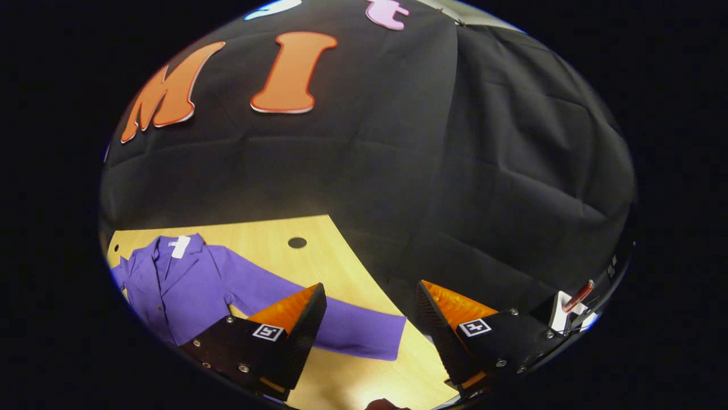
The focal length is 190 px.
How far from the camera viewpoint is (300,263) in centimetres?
42.2

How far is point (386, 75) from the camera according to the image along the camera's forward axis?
1.323 feet

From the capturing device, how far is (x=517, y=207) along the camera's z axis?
0.473 metres

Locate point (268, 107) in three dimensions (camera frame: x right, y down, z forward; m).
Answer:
(-0.235, -0.282, 0.335)

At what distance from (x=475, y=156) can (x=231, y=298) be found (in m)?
0.854

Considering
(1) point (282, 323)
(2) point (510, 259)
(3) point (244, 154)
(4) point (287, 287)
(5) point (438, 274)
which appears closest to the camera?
(1) point (282, 323)

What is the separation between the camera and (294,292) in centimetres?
32.7

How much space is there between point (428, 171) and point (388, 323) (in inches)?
24.75

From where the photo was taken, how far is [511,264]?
19.76 inches

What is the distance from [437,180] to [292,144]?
0.562 metres

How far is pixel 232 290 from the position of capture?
0.916 feet

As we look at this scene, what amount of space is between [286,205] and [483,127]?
0.763 meters

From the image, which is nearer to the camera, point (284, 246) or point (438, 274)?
point (284, 246)

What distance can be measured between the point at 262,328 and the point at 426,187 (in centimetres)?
77.2

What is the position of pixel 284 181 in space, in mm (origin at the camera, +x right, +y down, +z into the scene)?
(-243, -96, 507)

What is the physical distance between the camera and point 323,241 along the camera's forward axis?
53.7 cm

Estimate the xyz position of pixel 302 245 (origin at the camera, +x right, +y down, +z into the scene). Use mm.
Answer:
(-179, 115, 497)

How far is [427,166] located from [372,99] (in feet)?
1.206

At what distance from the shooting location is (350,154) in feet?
1.778

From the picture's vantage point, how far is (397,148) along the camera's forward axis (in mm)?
586

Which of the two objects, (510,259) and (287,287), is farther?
(510,259)

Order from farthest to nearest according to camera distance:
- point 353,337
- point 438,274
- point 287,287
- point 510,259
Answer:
point 438,274
point 510,259
point 287,287
point 353,337

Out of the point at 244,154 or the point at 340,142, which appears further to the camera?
the point at 340,142
